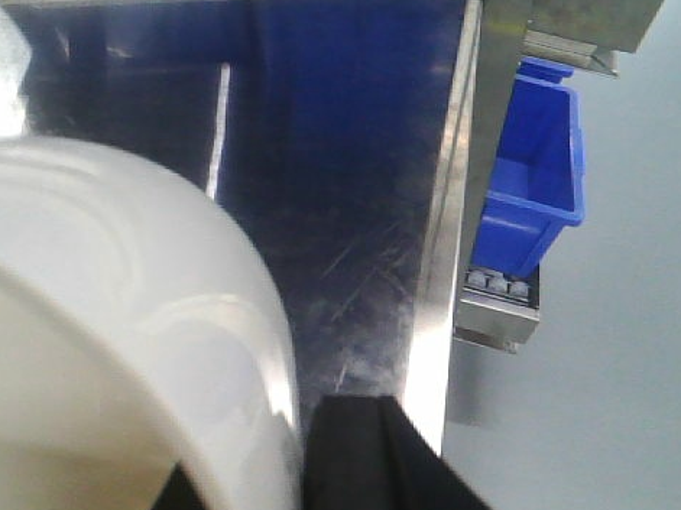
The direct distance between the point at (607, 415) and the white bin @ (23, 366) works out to 111.1 centimeters.
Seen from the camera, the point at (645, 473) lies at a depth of 102.8 centimeters.
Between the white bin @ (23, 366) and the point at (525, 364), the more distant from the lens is the point at (525, 364).
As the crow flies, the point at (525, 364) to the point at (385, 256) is 74.6 centimeters.
